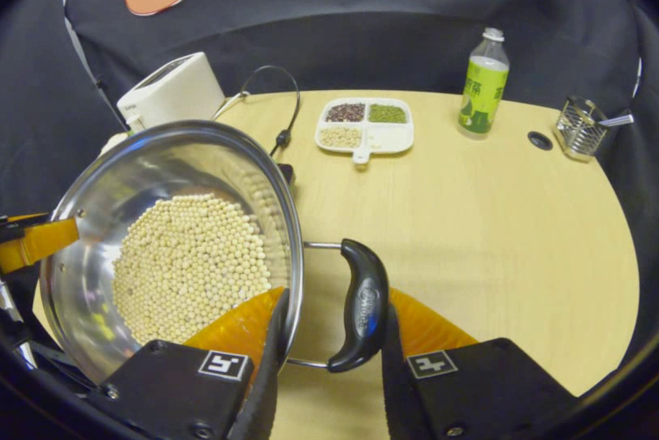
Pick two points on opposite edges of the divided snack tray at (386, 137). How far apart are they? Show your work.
Actual size ≈ 16.2 cm
Edge pixels: (316, 130), (413, 130)
Apparent size = 413 − 316 = 97 px
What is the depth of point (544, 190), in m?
0.297
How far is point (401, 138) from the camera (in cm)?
38.9
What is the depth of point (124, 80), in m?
0.601
